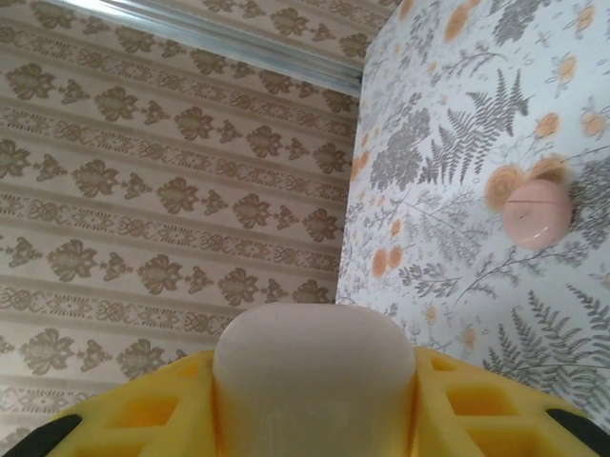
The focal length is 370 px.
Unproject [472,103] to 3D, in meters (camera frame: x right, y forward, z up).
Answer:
(0.167, 0.375, 0.127)

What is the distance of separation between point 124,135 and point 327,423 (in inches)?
27.47

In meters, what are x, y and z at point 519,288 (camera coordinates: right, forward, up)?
(0.159, 0.277, -0.046)

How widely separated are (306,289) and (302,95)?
1.307 ft

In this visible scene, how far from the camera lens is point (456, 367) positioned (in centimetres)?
8.0

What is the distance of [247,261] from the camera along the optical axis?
2.226ft

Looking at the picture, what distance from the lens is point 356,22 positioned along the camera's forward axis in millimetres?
665

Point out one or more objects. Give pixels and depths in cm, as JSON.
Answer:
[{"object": "round pinkish-orange disc", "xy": [538, 214], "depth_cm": 25.0}, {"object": "charging case", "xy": [315, 382], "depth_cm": 7.2}]

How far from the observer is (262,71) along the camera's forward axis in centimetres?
75.6

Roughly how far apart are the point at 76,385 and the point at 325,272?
44.7 cm

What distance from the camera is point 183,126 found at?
2.257 feet

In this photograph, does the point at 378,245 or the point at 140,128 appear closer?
the point at 378,245

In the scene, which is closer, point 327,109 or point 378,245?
point 378,245

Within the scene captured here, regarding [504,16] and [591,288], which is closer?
[591,288]

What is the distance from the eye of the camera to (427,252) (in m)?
0.40

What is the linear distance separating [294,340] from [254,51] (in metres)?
0.77

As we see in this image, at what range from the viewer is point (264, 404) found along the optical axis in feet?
0.24

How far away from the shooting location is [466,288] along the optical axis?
33.2cm
